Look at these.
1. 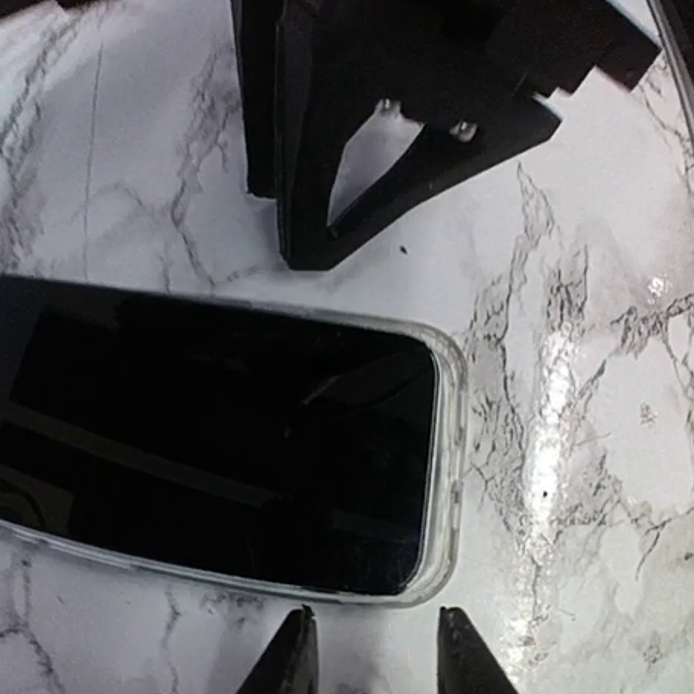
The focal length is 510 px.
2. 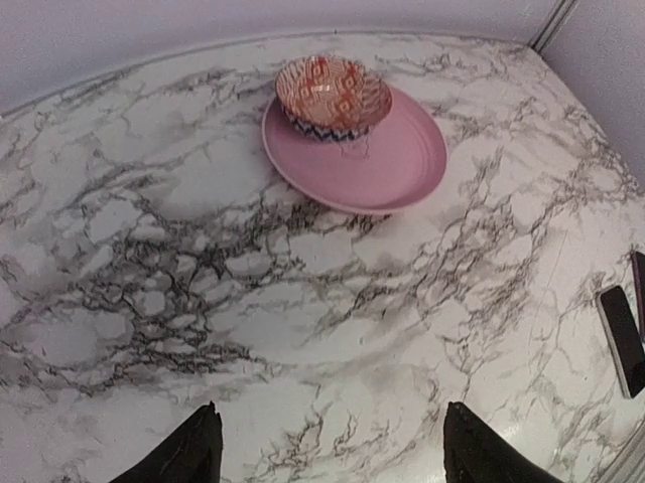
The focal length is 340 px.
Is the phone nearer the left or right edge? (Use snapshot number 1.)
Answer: left
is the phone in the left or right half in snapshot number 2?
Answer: right
